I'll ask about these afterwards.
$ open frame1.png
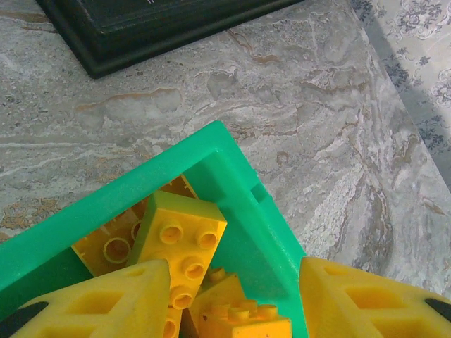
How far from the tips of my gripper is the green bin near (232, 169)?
40 millimetres.
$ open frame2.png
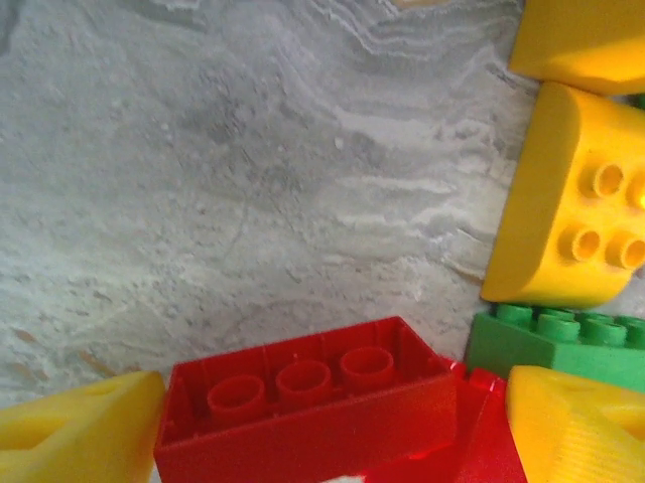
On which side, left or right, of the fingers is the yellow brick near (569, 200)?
Right.
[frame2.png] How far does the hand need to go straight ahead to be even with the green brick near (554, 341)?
12 millimetres.
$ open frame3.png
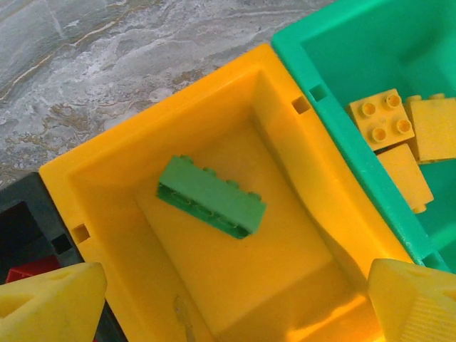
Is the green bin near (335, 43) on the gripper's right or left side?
Right.
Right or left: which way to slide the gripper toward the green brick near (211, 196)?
Left.
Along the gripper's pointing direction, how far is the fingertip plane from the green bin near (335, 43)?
100 millimetres.
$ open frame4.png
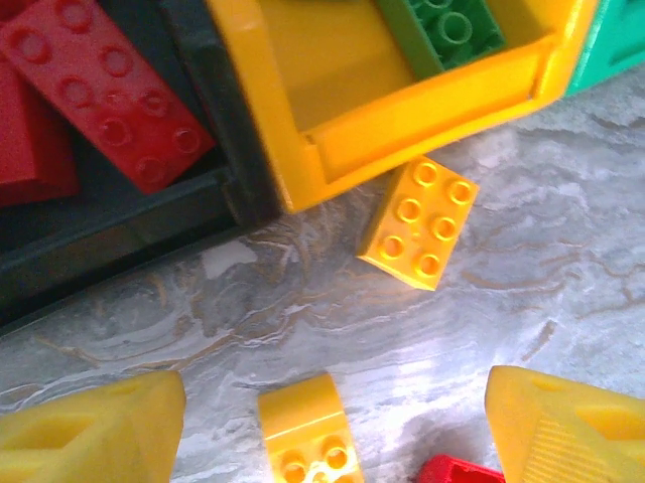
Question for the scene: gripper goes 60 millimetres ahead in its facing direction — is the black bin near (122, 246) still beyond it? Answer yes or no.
No.
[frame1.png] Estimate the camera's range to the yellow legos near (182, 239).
115 millimetres.
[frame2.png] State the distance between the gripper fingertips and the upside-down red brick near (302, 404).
13 millimetres.
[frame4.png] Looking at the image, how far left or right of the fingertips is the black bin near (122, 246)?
Left by 66 millimetres.
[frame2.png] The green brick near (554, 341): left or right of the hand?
Right.
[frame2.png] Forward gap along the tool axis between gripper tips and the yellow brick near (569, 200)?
24 millimetres.
